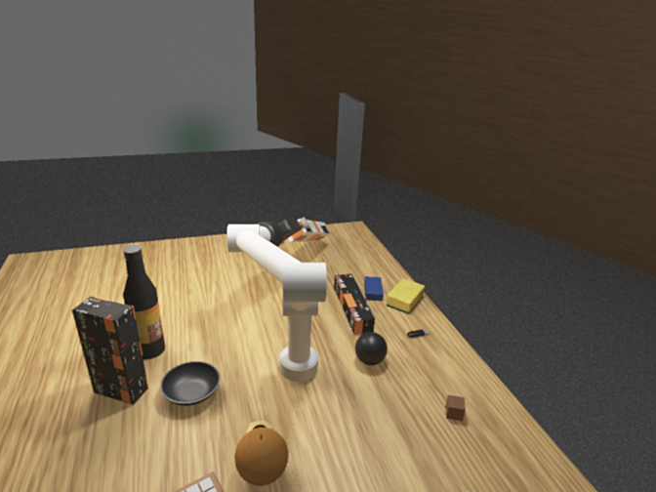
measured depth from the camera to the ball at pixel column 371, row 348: 0.878 meters.
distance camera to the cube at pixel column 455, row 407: 0.792 meters.
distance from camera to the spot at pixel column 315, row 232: 1.184 meters.
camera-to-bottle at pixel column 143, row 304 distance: 0.841 meters.
